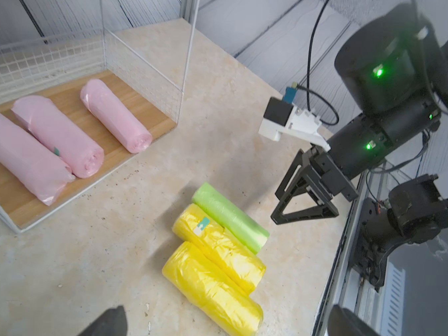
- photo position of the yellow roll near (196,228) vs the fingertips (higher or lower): higher
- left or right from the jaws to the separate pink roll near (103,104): left
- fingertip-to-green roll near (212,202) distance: 239 mm
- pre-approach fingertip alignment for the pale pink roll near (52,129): left by 227 mm and up by 19 mm
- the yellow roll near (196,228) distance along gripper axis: 184 mm
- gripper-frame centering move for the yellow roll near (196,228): left by 33 mm and down by 94 mm
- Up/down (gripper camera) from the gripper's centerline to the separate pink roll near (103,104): up
